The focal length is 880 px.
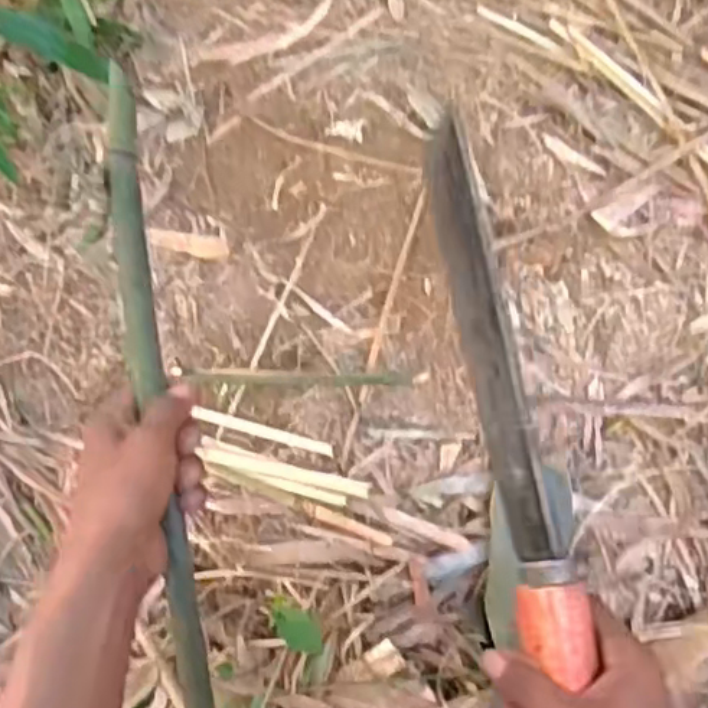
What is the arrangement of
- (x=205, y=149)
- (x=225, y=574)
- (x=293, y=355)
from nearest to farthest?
(x=225, y=574)
(x=293, y=355)
(x=205, y=149)

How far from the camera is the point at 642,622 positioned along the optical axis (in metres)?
1.126

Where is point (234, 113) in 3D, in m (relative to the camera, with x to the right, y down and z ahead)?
(-0.184, -0.367, 1.359)

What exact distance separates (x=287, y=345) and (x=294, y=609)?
1.205ft

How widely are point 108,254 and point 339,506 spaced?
1.649ft

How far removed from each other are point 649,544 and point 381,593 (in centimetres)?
35.0

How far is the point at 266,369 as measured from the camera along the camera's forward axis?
1.209 meters

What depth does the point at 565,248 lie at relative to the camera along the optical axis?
1.243 m

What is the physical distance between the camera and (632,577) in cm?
112.8

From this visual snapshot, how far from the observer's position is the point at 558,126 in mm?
1307

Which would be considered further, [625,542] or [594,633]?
[625,542]

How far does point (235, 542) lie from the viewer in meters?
1.114

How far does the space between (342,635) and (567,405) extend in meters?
0.428

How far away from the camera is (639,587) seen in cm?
112.9

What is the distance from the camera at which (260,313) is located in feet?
4.023

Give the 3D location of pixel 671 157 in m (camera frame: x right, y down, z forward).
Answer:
(0.449, -0.278, 1.305)

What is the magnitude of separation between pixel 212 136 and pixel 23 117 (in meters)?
0.317

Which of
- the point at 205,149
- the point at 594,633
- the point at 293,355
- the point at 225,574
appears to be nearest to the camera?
the point at 594,633

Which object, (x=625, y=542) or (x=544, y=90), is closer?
(x=625, y=542)

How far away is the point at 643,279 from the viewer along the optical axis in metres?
1.258

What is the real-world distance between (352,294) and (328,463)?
23.9cm

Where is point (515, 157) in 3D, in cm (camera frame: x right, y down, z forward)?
(22.7, -27.7, 128.4)

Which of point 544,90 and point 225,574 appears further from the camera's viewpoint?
point 544,90
